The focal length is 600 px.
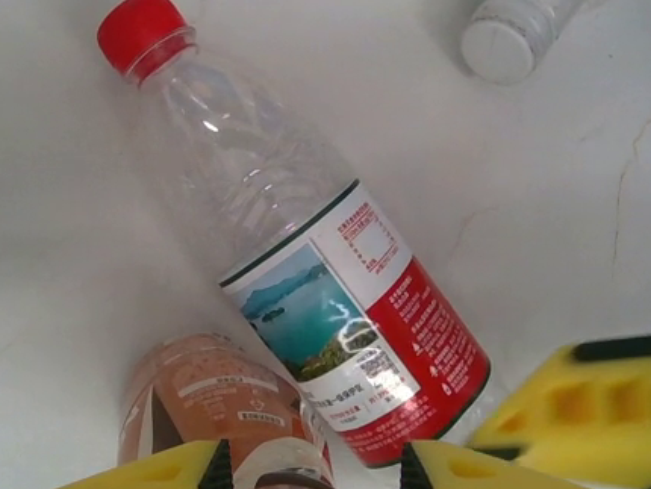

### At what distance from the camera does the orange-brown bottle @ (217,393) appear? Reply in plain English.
Judging by eye, the orange-brown bottle @ (217,393) is 6.9 inches from the camera.

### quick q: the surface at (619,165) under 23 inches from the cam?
Yes.

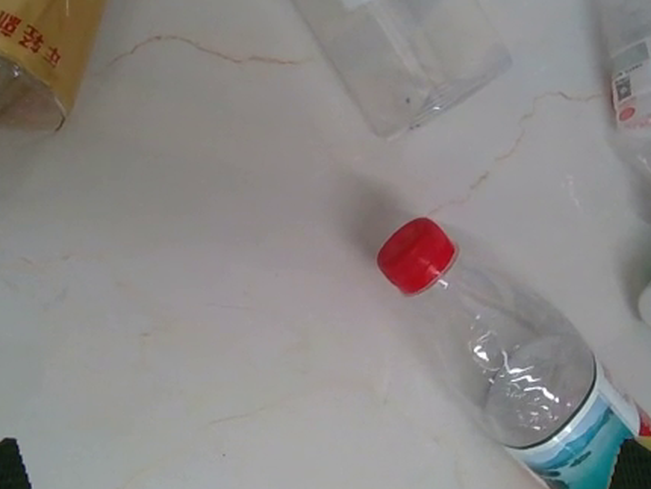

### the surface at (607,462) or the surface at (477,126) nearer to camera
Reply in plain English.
The surface at (607,462) and the surface at (477,126) differ in depth, and the closer of them is the surface at (607,462).

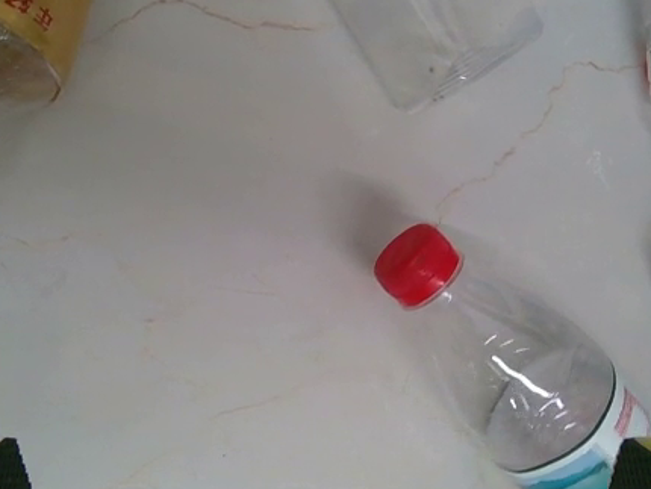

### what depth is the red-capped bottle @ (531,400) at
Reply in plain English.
Judging by eye, the red-capped bottle @ (531,400) is 10.9 inches from the camera.

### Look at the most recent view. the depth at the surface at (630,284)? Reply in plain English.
Measured from the camera, the surface at (630,284) is 13.6 inches away.

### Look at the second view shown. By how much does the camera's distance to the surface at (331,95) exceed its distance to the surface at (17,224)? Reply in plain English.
The range offset of the surface at (331,95) beyond the surface at (17,224) is 3.1 inches.

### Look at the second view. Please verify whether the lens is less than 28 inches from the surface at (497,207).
Yes.

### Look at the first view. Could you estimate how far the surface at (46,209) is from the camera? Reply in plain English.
The camera is separated from the surface at (46,209) by 8.8 inches.

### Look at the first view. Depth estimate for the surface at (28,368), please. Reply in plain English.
The estimated depth of the surface at (28,368) from the camera is 8.4 inches.

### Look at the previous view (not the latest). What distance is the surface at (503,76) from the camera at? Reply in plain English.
Relative to the camera, the surface at (503,76) sits at a depth of 14.1 inches.

